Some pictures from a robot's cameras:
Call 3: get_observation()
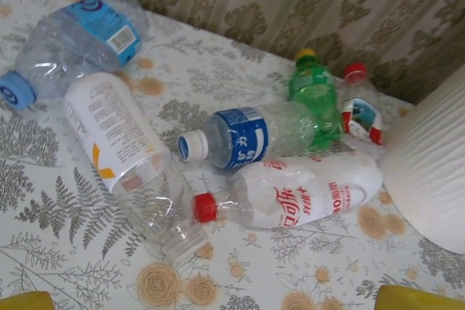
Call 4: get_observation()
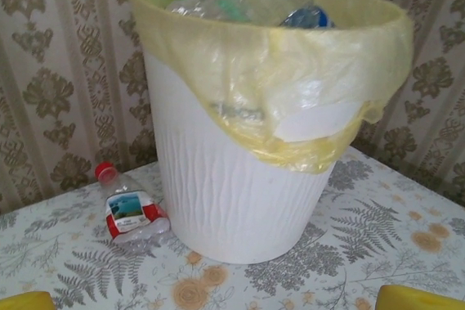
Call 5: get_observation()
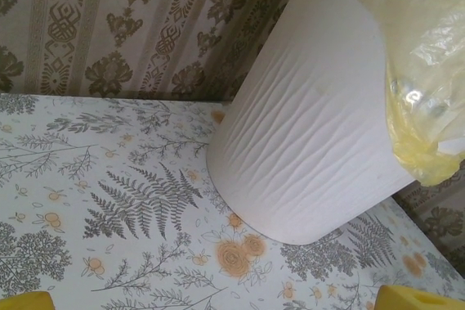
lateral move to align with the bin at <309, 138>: right by 10 cm
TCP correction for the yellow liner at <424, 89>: right by 16 cm, then up by 4 cm
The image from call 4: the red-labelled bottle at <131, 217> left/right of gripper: left
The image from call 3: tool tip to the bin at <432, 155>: 41 cm
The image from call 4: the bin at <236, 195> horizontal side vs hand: right
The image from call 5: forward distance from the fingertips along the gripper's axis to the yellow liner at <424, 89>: 17 cm
